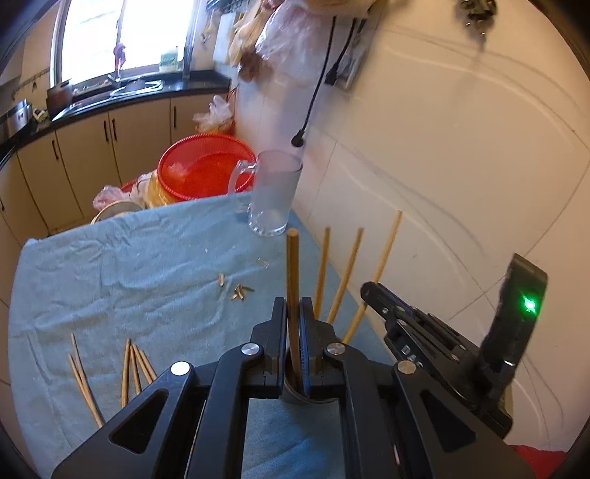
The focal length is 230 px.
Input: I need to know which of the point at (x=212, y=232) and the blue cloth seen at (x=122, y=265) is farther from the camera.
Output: the point at (x=212, y=232)
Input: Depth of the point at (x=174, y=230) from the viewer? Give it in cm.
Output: about 39.6 cm
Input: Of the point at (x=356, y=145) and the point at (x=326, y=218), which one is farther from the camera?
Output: the point at (x=326, y=218)
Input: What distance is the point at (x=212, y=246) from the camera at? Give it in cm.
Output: about 39.7 cm
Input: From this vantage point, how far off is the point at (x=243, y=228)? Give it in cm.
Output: about 44.5 cm
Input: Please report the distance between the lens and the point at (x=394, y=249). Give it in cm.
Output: about 43.0 cm
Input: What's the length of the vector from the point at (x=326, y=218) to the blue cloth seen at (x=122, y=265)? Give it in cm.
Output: about 49.7 cm
